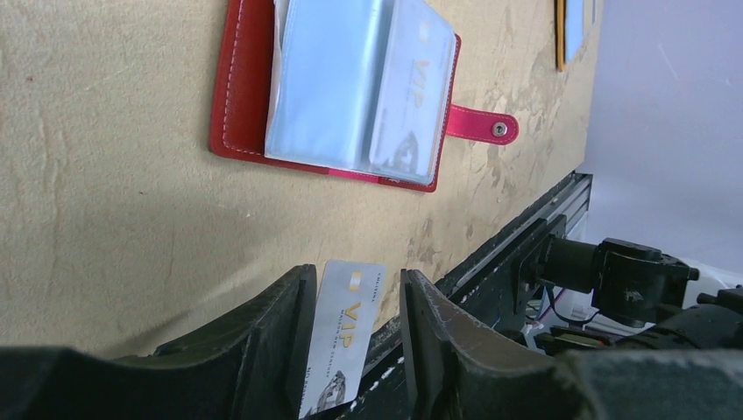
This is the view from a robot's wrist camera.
The separation between the fingertips and the card holder at pixel (251, 41) measures 10 centimeters.
The pale grey-white VIP card at pixel (351, 286) is located 7 centimeters from the end effector's fingertips.
